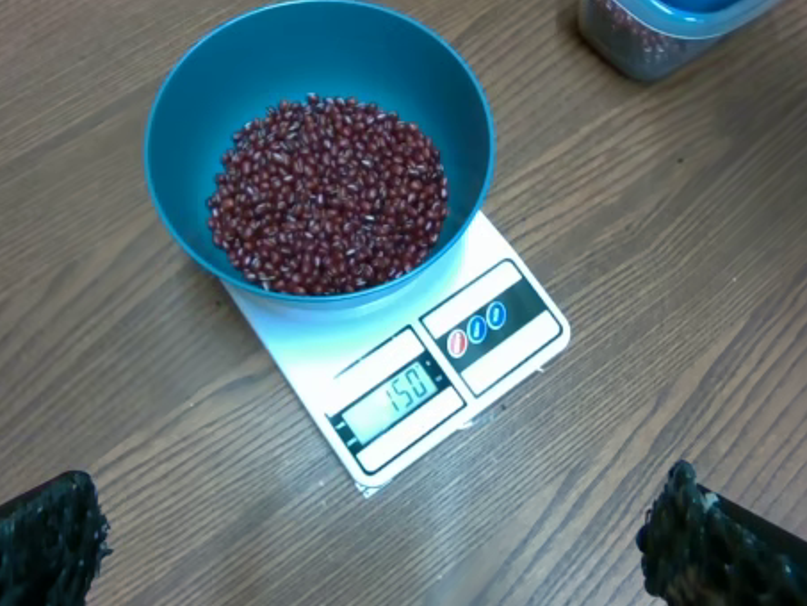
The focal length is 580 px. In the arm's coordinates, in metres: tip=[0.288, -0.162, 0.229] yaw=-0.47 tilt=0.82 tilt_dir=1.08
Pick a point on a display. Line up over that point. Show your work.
Display: at (408, 389)
Where the gripper would land: (373, 515)
Error right in the picture ≈ 0.018 m
Error up in the picture ≈ 0.066 m
Picture right, in the arm's axes = (cos(yaw), sin(yaw)) = (cos(-0.47), sin(-0.47)) = (0.892, -0.453)
Picture up, in the arm's axes = (-sin(yaw), cos(yaw)) = (0.453, 0.892)
Move = error right * picture right + error up * picture up = 0.018 * (0.892, -0.453) + 0.066 * (0.453, 0.892) = (0.046, 0.051) m
New position = tip + move = (0.288, -0.162) + (0.046, 0.051) = (0.334, -0.111) m
Length of the move = sqrt(0.046^2 + 0.051^2) = 0.069 m
Lined up already (within 0.02 m)? 0.069 >= 0.02, so no
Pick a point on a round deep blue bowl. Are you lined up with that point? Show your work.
Round deep blue bowl: at (325, 47)
Where the gripper would land: (373, 515)
Error right in the picture ≈ -0.032 m
Error up in the picture ≈ 0.245 m
Picture right, in the arm's axes = (cos(yaw), sin(yaw)) = (cos(-0.47), sin(-0.47)) = (0.892, -0.453)
Picture up, in the arm's axes = (-sin(yaw), cos(yaw)) = (0.453, 0.892)
Move = error right * picture right + error up * picture up = -0.032 * (0.892, -0.453) + 0.245 * (0.453, 0.892) = (0.082, 0.233) m
New position = tip + move = (0.288, -0.162) + (0.082, 0.233) = (0.370, 0.071) m
Length of the move = sqrt(0.082^2 + 0.233^2) = 0.247 m
Lined up (within 0.02 m)? 0.247 >= 0.02, so no
